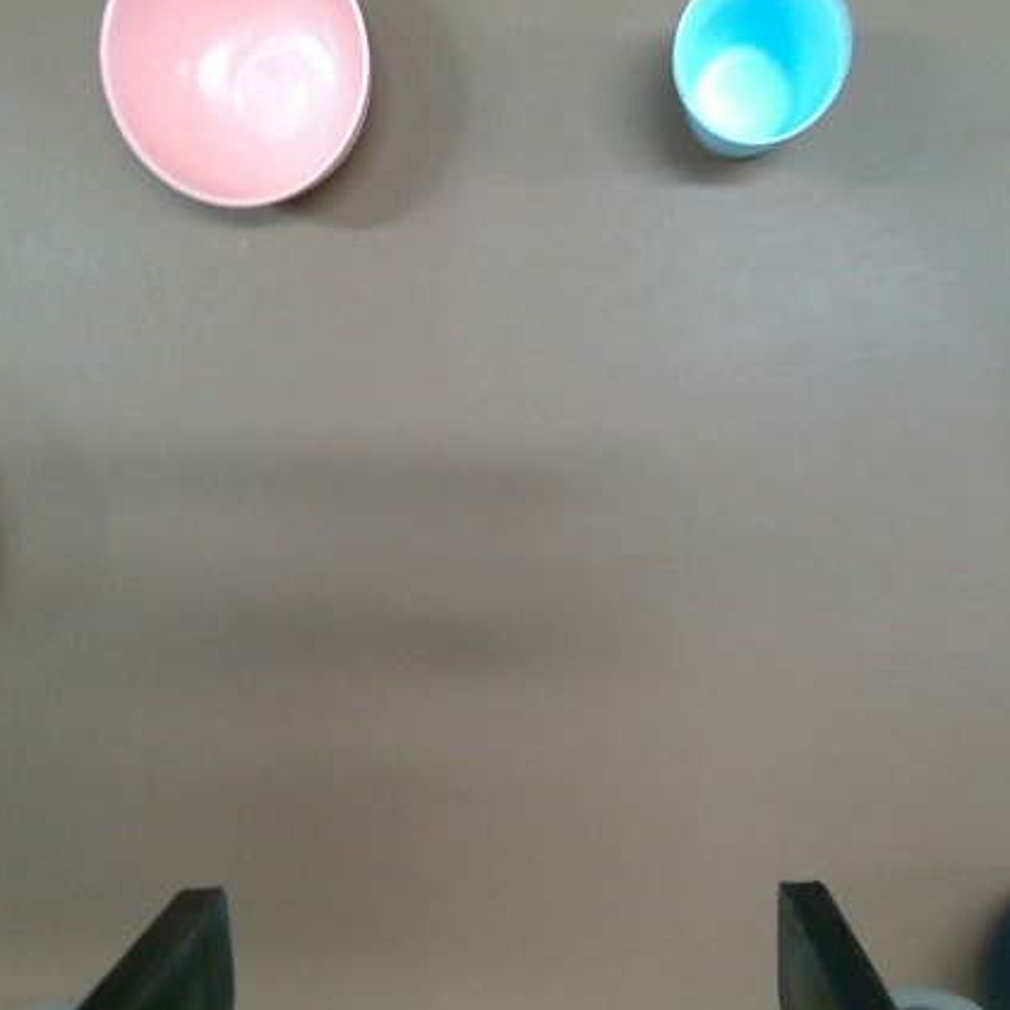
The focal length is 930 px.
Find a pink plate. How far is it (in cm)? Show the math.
Location: (236, 80)
Endpoints: (106, 92), (368, 92)
Size in pixels = 368 - 106 = 262 px
Physical size ≈ 13.1 cm
Depth = focal length · physical size / size in pixels = 930 · 13.1 / 262 = 46.5 cm
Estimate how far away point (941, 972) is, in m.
0.58
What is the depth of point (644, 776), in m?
0.57
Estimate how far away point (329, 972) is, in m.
0.61
